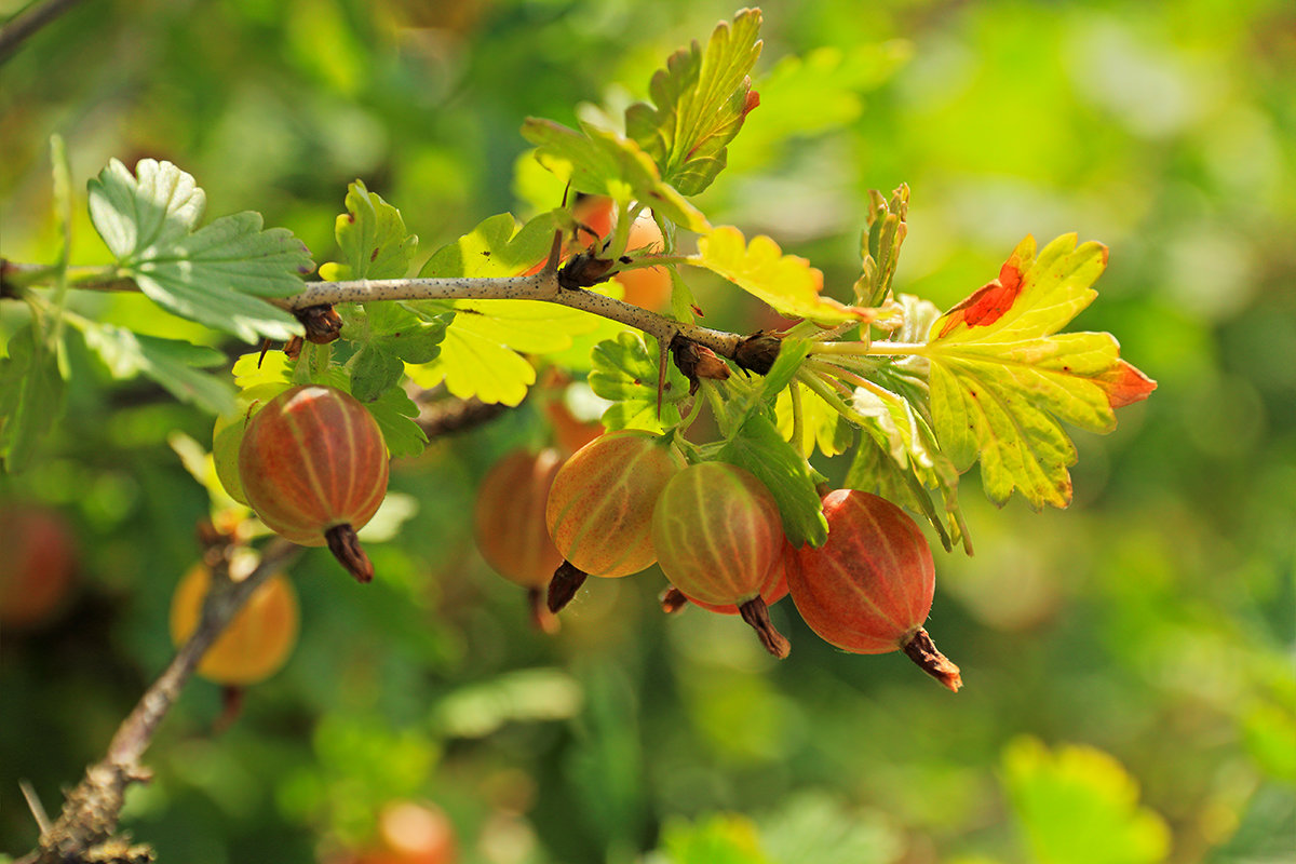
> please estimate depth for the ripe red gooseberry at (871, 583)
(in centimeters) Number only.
15.4
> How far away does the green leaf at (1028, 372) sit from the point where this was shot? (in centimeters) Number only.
15.9
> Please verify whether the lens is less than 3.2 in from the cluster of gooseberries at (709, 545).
no
